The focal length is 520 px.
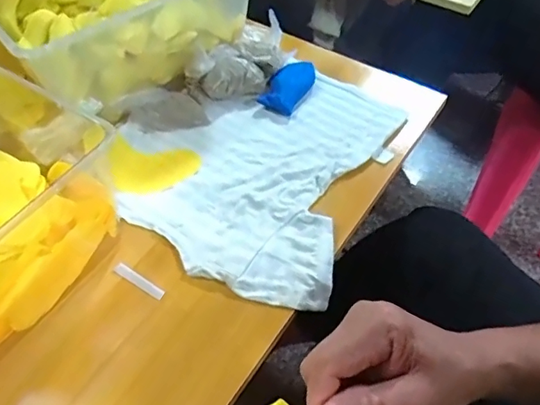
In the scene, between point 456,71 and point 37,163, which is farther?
point 456,71

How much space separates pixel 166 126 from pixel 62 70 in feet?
0.420

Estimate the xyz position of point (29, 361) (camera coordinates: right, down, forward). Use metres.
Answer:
(-0.211, 0.140, 0.458)

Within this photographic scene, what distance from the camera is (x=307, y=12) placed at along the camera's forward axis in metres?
0.993

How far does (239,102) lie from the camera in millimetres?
650

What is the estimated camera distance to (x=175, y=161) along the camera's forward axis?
23.27 inches

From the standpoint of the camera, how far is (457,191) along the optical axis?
3.846 ft

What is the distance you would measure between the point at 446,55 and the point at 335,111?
19.00 inches

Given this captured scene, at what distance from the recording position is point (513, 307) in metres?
0.585

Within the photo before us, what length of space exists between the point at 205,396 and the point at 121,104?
1.176ft

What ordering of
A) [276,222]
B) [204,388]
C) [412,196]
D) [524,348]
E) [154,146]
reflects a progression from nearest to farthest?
1. [524,348]
2. [204,388]
3. [276,222]
4. [154,146]
5. [412,196]

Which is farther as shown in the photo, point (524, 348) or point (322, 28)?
point (322, 28)

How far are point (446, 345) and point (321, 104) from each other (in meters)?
0.411

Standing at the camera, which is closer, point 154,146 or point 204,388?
point 204,388

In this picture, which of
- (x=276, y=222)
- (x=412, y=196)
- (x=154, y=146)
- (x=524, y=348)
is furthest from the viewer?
(x=412, y=196)

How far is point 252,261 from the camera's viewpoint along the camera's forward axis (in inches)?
20.01

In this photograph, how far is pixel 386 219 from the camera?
3.820 ft

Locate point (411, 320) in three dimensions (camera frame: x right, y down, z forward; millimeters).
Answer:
(81, 68, 292)

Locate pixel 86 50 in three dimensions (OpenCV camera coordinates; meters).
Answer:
(-0.196, -0.162, 0.555)

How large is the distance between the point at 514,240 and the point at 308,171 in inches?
28.26

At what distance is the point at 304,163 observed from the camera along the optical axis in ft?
1.921

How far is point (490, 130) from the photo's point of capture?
1.195 meters

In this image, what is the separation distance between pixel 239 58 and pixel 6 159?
29.2cm
